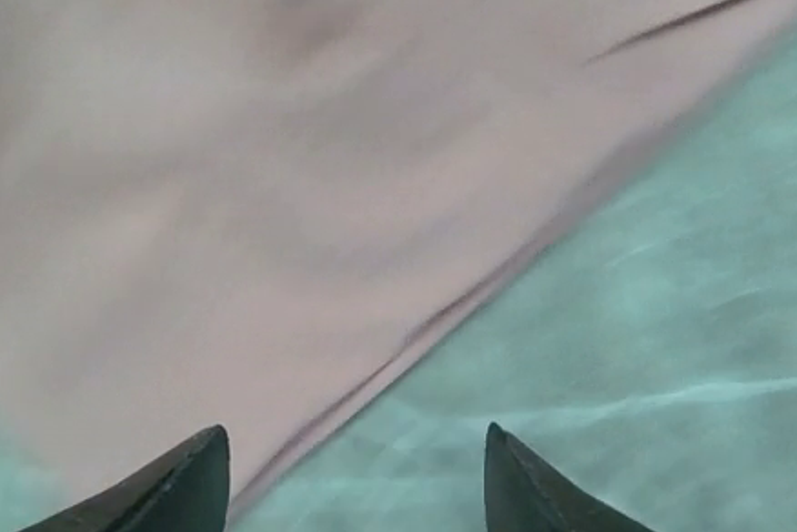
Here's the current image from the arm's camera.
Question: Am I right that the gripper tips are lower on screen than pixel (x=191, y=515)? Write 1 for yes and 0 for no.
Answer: 0

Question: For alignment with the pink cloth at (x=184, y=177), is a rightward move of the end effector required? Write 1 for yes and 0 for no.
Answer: 0

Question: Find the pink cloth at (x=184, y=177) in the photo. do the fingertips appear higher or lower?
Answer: lower

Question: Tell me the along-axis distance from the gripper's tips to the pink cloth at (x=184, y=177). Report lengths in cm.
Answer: 11.7

